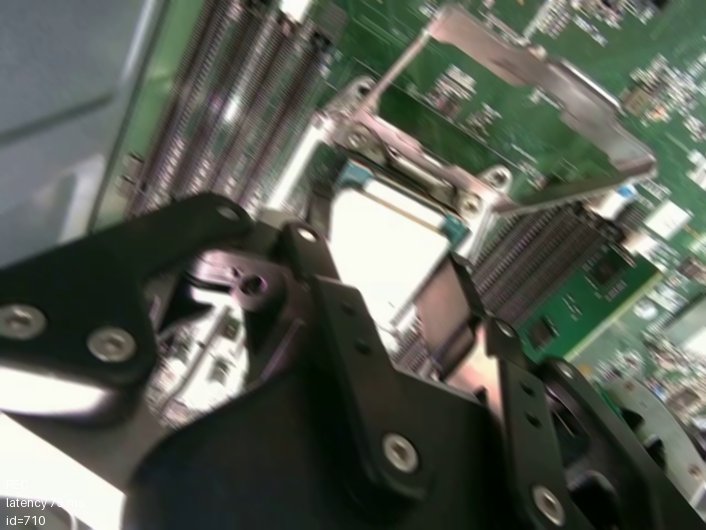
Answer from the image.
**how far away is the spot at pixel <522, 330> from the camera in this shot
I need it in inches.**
Roughly 7.0 inches.

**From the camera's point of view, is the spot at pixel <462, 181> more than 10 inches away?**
No.

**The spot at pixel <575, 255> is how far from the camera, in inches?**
Roughly 6.6 inches.

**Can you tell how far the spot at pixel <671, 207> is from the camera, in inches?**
Roughly 6.3 inches.

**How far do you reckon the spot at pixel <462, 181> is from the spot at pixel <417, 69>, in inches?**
Roughly 1.6 inches.

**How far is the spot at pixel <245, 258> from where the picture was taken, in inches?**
Roughly 4.1 inches.

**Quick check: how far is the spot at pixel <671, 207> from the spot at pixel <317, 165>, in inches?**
Roughly 5.2 inches.

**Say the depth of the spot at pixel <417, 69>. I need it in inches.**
Roughly 5.4 inches.

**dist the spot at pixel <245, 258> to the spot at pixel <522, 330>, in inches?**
Roughly 4.8 inches.

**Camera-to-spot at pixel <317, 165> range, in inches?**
Roughly 5.9 inches.

